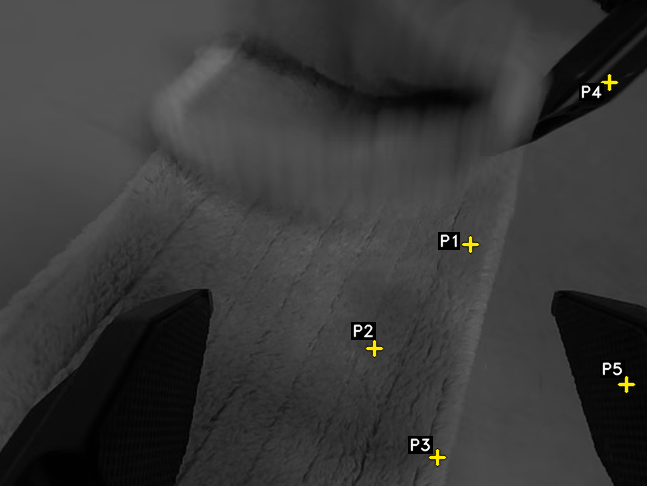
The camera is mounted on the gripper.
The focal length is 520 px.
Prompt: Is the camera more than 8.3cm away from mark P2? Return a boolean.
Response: true

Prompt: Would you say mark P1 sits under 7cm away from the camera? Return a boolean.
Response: false

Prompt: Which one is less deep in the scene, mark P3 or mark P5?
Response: mark P5

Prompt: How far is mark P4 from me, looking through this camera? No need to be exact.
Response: about 14cm

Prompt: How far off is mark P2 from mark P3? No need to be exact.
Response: about 3cm

